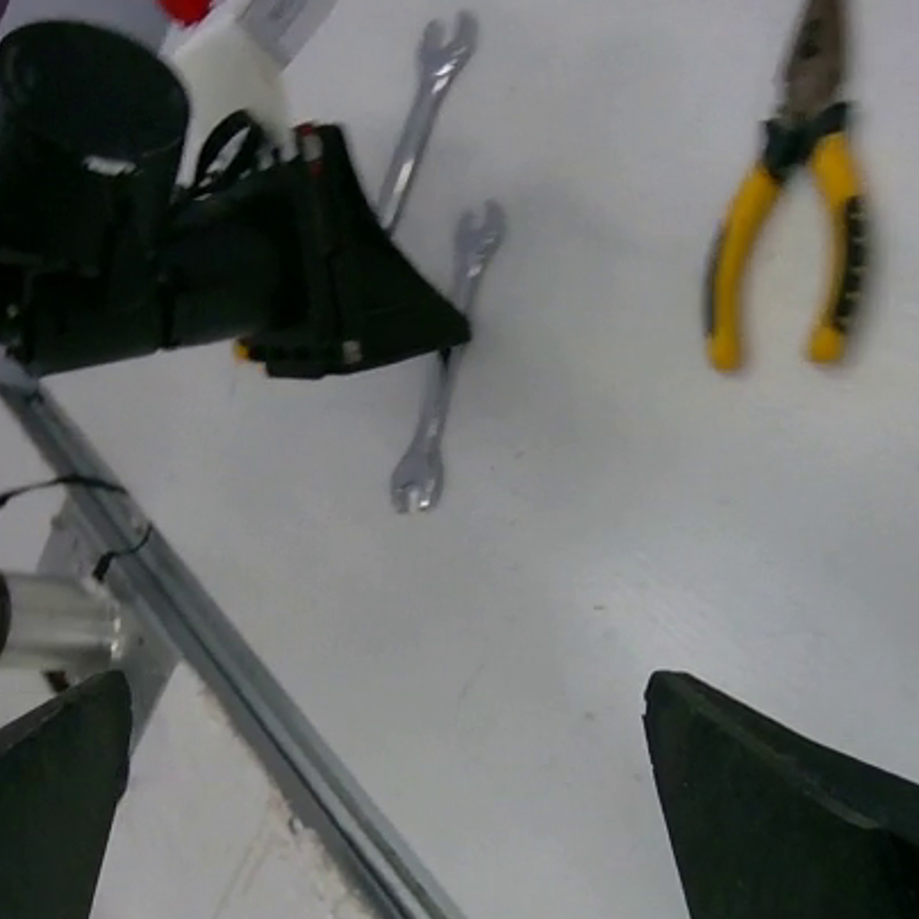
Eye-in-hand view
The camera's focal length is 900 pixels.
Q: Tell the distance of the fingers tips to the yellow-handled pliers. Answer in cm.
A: ~30 centimetres
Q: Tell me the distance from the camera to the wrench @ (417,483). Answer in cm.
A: ~45 centimetres
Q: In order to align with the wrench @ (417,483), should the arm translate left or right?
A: right
